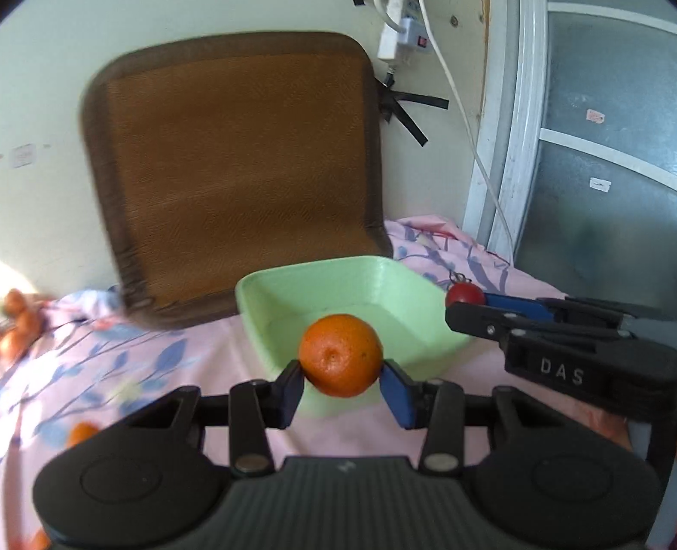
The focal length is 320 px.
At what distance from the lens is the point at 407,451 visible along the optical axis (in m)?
0.19

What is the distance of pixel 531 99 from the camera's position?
0.44 m

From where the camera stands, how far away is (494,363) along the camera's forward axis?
0.27 meters

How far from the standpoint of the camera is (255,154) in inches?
14.31

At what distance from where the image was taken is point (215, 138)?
13.08 inches

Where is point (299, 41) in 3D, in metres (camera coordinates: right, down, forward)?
(-0.051, -0.294, 0.322)

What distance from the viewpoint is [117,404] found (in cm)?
20.0

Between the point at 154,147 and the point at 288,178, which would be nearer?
the point at 154,147

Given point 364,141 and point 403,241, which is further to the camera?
point 403,241

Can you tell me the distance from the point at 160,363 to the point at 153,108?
0.27 meters

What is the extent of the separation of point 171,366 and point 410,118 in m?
0.48

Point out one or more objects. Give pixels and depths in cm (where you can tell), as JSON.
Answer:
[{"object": "brown woven cushion", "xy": [236, 169], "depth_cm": 36.0}, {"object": "pink deer-print cloth", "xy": [145, 354], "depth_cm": 26.3}, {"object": "light green basin", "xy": [382, 277], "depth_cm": 35.2}, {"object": "white cable", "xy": [468, 126]}]

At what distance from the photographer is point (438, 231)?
0.56 meters

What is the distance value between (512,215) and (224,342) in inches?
21.88

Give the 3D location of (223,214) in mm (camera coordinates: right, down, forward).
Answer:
(-142, -76, 374)

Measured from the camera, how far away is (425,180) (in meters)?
0.55

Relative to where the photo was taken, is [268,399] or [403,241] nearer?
[268,399]

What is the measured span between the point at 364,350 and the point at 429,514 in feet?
0.30
